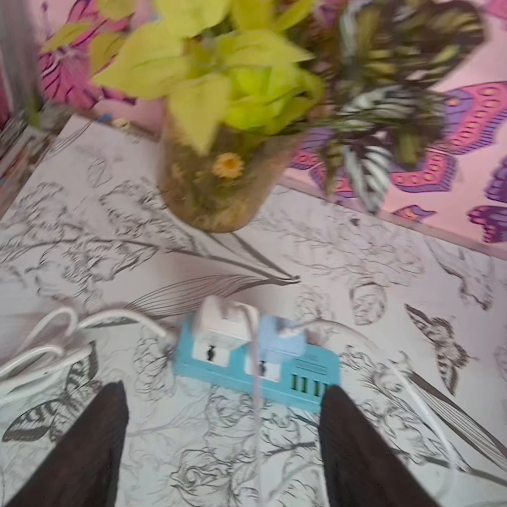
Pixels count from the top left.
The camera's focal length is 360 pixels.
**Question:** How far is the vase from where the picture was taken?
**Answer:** Its depth is about 36.9 cm.

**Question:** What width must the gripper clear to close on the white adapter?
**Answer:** Roughly 5.1 cm.

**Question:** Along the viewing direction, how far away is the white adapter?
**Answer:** About 29.9 cm.

